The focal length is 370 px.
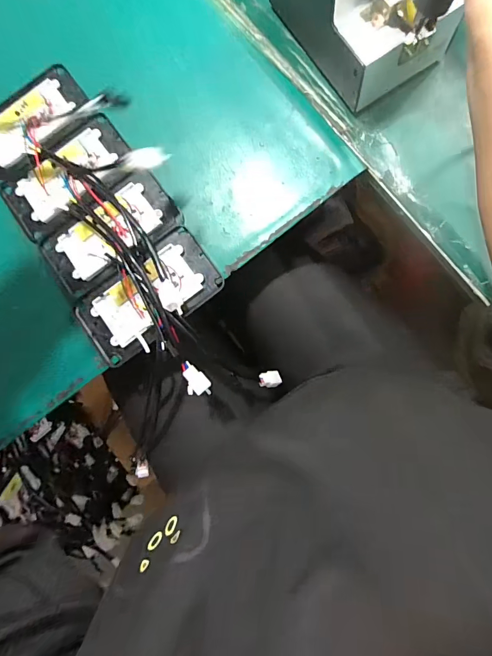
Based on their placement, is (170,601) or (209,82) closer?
(170,601)

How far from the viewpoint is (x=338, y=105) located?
38.8 centimetres

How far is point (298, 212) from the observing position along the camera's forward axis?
0.392m

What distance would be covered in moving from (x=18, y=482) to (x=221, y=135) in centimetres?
100.8

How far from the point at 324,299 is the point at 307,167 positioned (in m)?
0.172

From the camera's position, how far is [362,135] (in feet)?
1.250

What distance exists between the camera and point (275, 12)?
40.3cm

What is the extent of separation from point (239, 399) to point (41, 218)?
326 mm

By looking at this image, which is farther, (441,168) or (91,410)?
(91,410)

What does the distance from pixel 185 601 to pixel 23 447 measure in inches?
35.95

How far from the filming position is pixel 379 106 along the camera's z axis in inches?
15.03

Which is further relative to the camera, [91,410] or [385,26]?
[91,410]

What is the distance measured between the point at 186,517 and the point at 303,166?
35.2 cm

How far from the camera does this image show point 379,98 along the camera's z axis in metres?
0.379

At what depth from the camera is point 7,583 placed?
1.156 feet

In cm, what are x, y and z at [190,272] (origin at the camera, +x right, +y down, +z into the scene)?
(-5.9, -6.5, 41.0)

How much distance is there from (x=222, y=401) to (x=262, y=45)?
1.464 ft

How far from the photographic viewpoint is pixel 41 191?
440 mm

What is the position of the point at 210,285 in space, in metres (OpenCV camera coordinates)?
(-0.038, -0.050, 0.409)

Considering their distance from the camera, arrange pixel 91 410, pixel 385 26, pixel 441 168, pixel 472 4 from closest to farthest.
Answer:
pixel 472 4 → pixel 385 26 → pixel 441 168 → pixel 91 410

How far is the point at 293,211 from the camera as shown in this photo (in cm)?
39.4

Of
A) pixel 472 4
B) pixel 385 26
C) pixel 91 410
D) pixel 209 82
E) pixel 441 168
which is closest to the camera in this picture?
pixel 472 4

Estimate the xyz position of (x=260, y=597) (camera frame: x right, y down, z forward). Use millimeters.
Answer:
(10, 145, 223)
